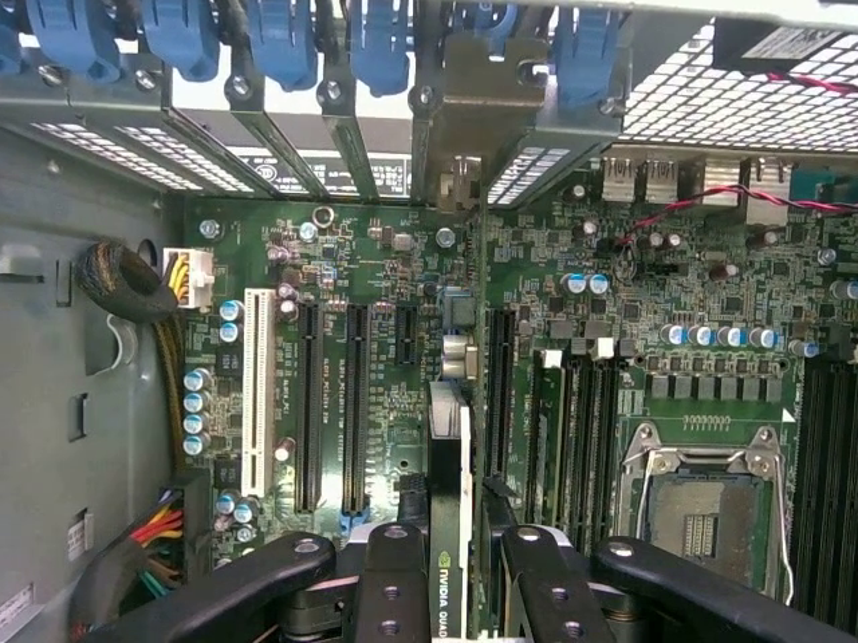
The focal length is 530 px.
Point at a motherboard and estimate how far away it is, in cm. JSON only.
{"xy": [626, 358], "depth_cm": 21.3}
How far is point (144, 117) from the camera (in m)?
0.120
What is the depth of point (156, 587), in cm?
19.4
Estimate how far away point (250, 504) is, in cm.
22.6
